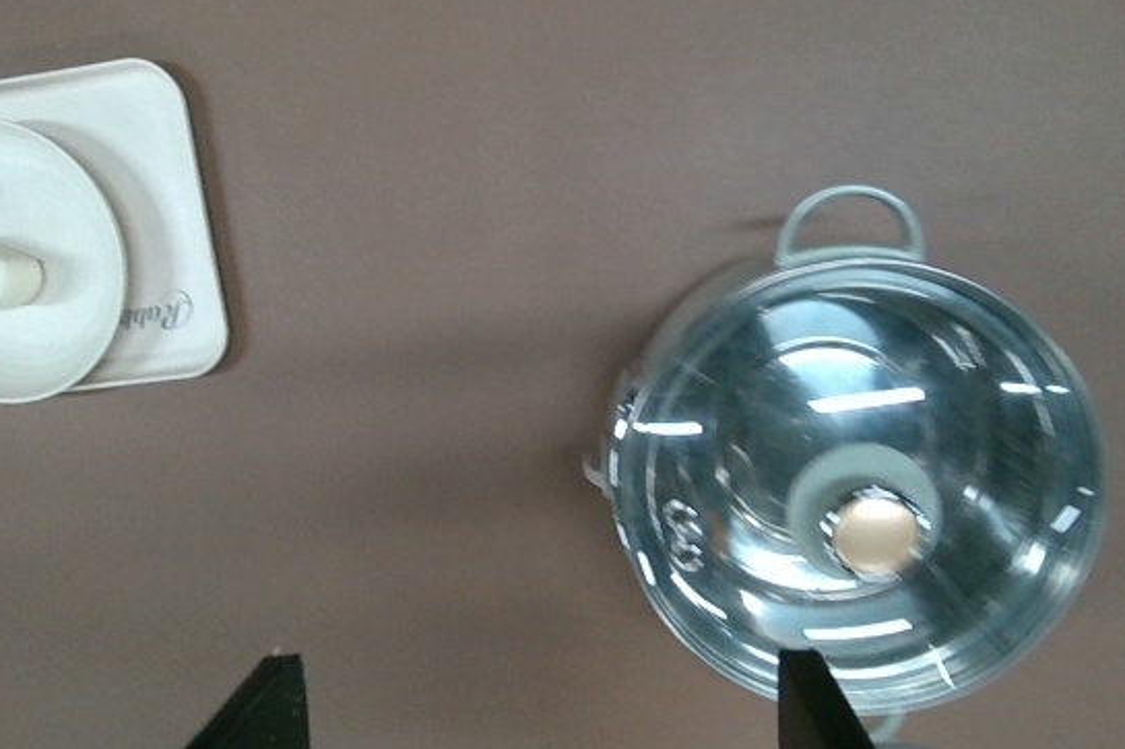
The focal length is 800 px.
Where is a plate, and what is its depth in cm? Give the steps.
Location: (5, 184)
Endpoints: (28, 131), (28, 401)
Apparent span = 401 - 131 = 270 px
True span: about 19.5 cm
Depth = focal length * true span / apparent span = 800 * 19.5 / 270 = 57.8 cm
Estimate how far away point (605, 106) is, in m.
0.52
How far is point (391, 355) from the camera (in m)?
0.56
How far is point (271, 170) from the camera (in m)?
0.55
